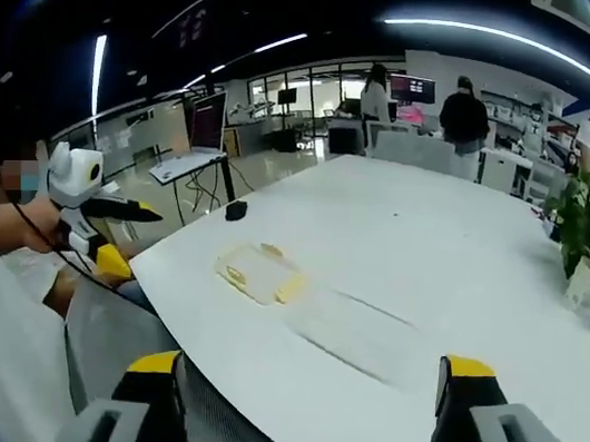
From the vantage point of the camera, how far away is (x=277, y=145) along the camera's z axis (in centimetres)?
508.9

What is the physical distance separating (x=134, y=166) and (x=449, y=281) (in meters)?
6.36

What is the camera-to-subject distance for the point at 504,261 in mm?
389

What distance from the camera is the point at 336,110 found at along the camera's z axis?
458.9 cm

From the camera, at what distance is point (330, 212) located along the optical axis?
65.6 centimetres

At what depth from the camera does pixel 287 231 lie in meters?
0.58

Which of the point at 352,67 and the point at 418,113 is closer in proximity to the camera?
the point at 418,113

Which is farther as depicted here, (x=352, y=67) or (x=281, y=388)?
(x=352, y=67)

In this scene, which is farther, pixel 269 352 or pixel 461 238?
pixel 461 238

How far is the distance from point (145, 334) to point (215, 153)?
0.69m

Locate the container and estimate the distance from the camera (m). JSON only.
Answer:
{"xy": [357, 332], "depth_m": 0.311}

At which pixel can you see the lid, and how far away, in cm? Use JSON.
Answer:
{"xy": [259, 274], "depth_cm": 44.9}

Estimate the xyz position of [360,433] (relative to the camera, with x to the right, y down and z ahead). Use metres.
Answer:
(0.071, 0.240, 0.177)

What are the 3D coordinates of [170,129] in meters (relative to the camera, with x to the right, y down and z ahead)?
(-3.278, -2.463, 5.251)

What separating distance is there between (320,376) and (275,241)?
13.48 inches

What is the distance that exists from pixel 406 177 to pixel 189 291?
891 mm

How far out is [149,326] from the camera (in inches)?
12.55

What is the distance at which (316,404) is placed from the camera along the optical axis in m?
0.22

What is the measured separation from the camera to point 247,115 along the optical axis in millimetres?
5035
